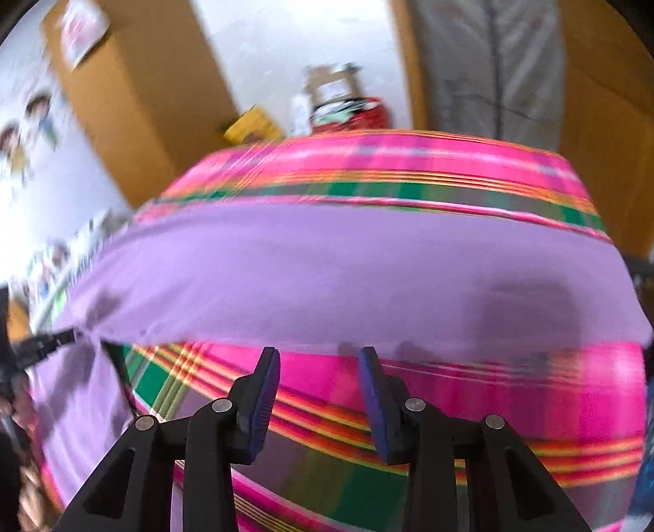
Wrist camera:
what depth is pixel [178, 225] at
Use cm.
34.1 cm
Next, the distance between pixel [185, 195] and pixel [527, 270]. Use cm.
52.2 cm
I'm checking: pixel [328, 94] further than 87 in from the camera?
No
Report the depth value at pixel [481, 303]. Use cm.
16.4 cm
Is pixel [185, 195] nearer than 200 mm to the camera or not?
No
